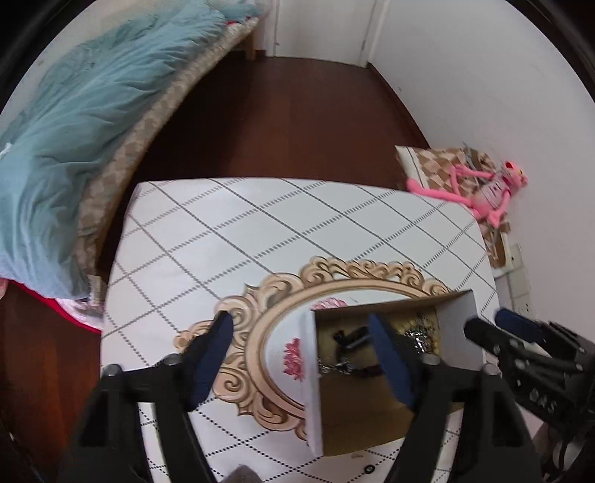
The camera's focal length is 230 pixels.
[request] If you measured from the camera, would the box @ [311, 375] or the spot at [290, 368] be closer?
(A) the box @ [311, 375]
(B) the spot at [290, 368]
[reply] A
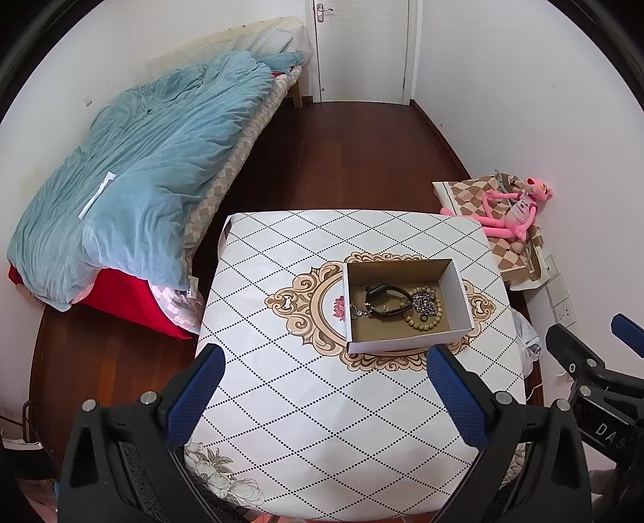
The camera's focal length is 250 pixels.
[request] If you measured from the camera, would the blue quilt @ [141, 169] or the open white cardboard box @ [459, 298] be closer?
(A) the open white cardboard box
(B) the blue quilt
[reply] A
